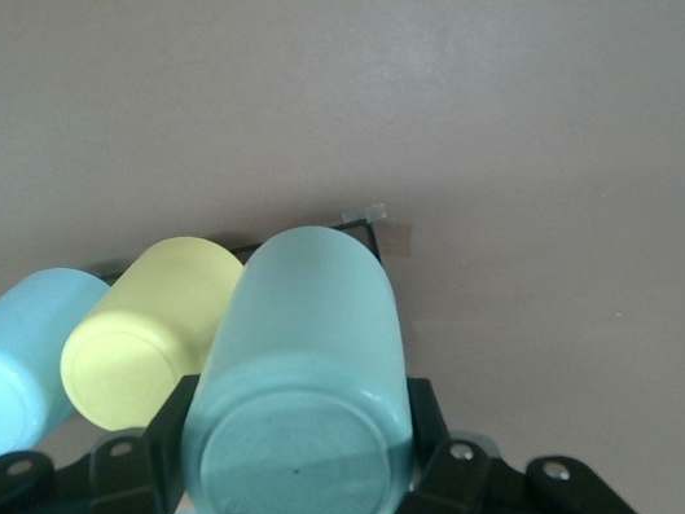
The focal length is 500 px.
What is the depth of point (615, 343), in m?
0.362
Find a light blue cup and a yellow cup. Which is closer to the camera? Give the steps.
Light blue cup: pixel (297, 430), depth ~ 11.1 cm
Yellow cup: pixel (145, 337), depth ~ 19.3 cm
Comparison: 11.1 < 19.3
Closer to the camera: light blue cup
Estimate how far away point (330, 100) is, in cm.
34.0
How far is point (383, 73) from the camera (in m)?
0.336
